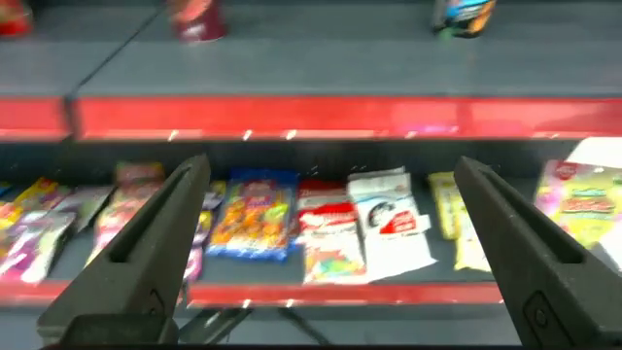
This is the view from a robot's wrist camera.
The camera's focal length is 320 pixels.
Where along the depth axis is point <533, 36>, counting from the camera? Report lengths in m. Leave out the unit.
0.420

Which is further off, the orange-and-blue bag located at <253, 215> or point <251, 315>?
point <251, 315>

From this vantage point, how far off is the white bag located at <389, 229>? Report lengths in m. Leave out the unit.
0.653

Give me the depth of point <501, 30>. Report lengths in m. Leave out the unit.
0.437

